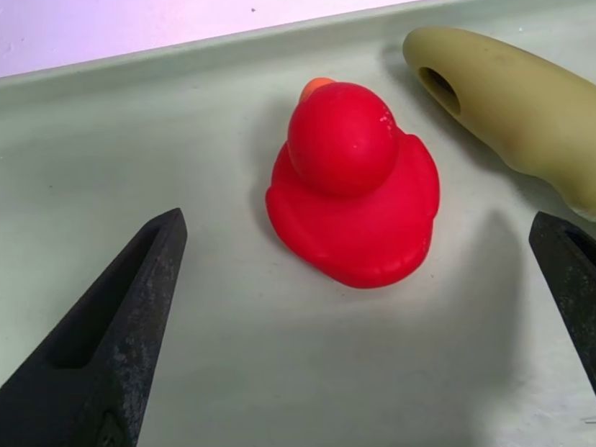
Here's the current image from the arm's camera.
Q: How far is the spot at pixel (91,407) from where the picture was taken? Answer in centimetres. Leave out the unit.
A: 7.1
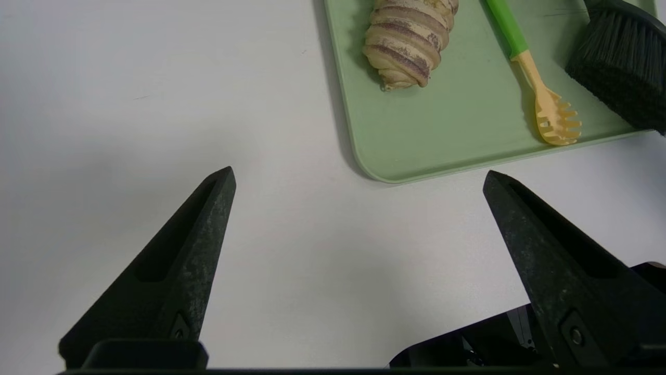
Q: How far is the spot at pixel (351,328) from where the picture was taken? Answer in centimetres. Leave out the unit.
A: 27.3
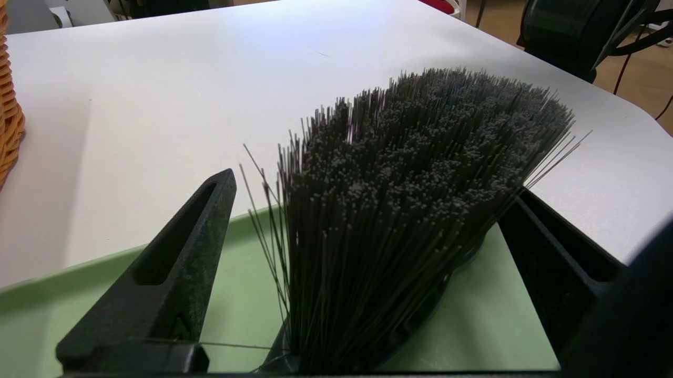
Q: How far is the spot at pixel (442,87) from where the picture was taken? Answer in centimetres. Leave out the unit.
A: 13.0
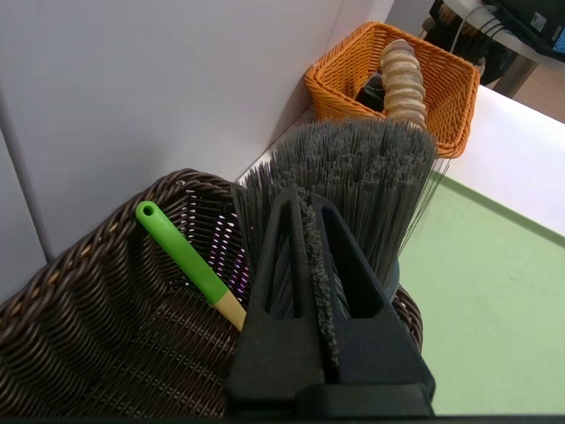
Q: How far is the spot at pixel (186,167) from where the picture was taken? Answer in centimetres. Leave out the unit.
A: 29.8
